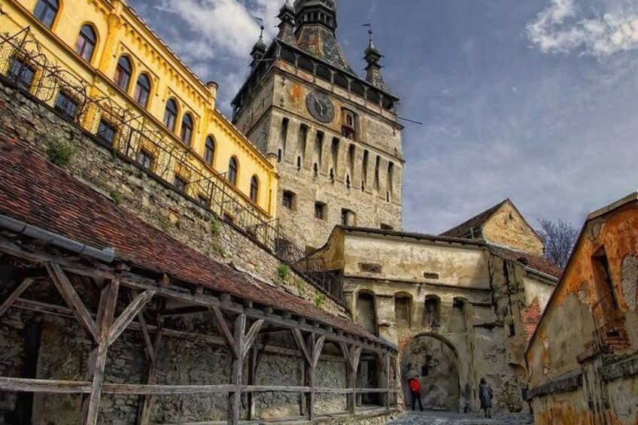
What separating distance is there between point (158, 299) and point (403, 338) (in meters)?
13.0

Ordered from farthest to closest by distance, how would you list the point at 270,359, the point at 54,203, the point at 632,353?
1. the point at 270,359
2. the point at 54,203
3. the point at 632,353

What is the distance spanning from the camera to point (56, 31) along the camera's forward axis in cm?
1357

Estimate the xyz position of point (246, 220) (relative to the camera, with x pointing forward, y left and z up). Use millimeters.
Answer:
(20703, 3456, -358)

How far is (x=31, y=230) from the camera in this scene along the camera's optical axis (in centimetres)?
471

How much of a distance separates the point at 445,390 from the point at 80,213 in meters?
22.1

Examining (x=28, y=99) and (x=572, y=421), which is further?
(x=28, y=99)

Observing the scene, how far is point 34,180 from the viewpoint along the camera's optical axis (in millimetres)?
6918

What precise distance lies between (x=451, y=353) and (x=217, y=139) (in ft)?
55.4

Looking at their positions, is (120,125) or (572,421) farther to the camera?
(120,125)

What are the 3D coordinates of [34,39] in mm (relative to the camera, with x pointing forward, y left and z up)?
(12602, 8252, 5014)

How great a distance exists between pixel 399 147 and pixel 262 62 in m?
12.8

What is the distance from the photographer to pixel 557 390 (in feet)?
24.5

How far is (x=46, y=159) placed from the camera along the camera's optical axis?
8578mm

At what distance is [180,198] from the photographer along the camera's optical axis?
11758mm

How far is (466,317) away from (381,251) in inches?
194

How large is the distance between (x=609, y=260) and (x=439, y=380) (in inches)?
827

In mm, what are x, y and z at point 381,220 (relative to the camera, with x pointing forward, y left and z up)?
(32250, -4603, -558)

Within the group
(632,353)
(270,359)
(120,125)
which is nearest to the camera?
(632,353)

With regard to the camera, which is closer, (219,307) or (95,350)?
(95,350)

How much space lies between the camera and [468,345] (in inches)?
763

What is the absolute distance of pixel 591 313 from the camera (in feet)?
19.5

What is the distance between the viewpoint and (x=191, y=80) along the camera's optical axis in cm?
1905
